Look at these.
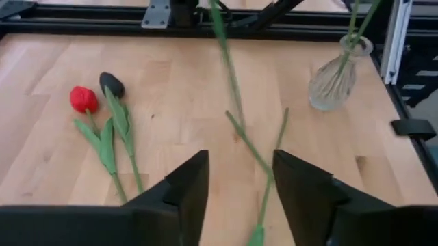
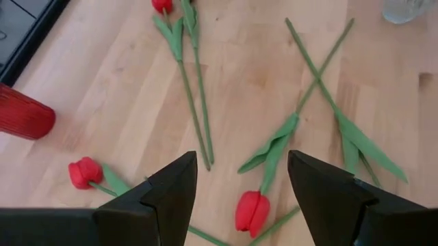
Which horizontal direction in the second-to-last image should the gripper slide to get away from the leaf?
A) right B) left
A
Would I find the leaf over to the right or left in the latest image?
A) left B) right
B
